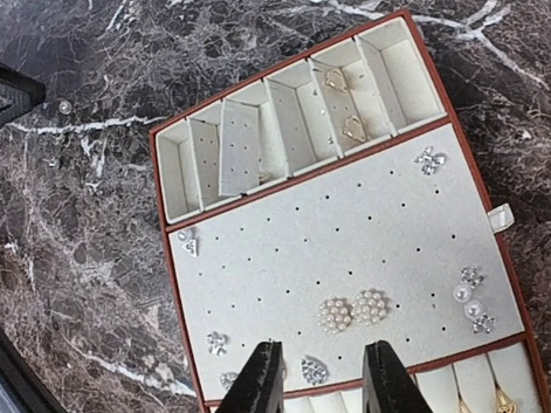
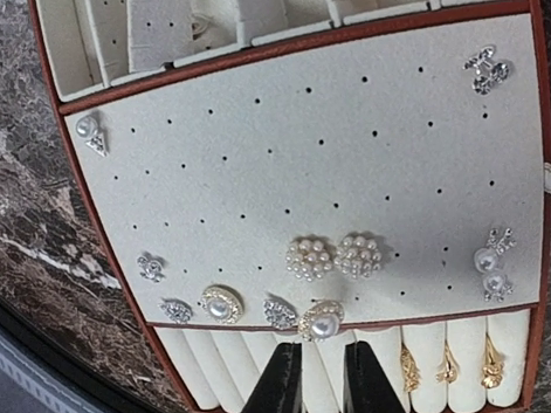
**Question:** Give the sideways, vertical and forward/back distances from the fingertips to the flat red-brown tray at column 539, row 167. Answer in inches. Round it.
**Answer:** right: 2; up: 2; forward: 1

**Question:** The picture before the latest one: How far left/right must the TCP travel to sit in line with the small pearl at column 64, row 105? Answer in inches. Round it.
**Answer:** left: 9

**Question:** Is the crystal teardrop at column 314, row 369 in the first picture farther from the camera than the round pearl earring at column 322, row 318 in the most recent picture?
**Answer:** yes

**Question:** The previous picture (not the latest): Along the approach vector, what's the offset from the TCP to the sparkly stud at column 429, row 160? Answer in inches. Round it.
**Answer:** 3

